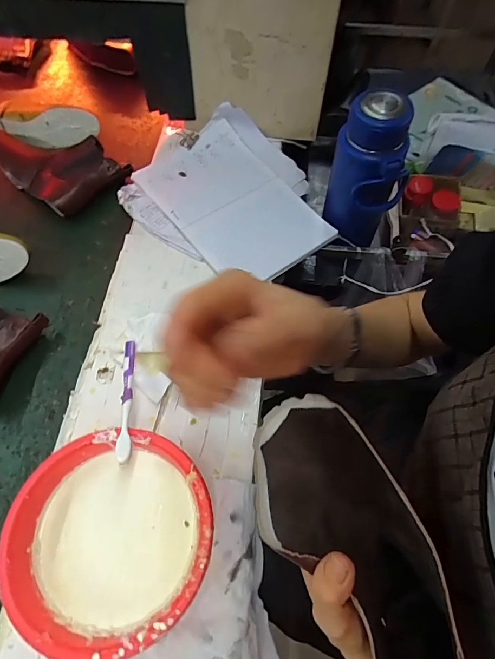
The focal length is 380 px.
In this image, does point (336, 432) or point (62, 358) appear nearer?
point (336, 432)

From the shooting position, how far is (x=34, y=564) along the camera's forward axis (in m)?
0.372

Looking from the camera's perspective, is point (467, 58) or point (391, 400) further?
point (467, 58)

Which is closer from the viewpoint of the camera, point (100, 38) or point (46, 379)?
point (46, 379)

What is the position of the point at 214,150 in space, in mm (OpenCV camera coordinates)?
(-60, -330, 695)

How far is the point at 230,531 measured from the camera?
418 mm

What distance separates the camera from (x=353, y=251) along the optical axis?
618mm

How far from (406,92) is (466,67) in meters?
0.197

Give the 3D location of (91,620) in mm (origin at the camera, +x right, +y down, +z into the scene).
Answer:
(-146, 273, 355)

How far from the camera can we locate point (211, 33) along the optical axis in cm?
57.2

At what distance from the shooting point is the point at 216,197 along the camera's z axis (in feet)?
2.091

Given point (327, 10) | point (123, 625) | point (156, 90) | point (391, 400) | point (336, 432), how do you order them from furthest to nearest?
point (156, 90) > point (327, 10) > point (391, 400) > point (123, 625) > point (336, 432)

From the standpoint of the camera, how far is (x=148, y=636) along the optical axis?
32.4 centimetres

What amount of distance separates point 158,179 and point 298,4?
1.074 feet

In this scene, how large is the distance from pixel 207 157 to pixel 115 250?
0.244 metres

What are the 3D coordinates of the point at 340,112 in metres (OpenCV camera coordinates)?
(0.213, -0.497, 0.868)

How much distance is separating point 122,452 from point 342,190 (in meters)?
0.496

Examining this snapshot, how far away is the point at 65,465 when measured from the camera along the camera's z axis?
1.297 ft

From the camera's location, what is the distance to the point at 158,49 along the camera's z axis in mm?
611

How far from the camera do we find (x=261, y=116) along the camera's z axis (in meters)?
0.694

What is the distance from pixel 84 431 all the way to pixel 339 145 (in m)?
0.525

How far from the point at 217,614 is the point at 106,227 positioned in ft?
1.879

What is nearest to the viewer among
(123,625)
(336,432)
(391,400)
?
(336,432)
